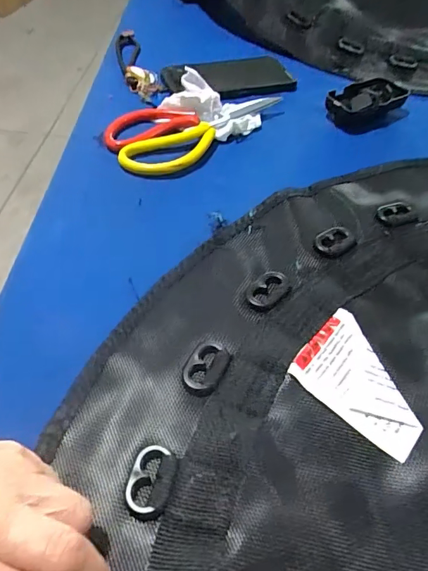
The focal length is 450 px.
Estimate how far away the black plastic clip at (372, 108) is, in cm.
54.4
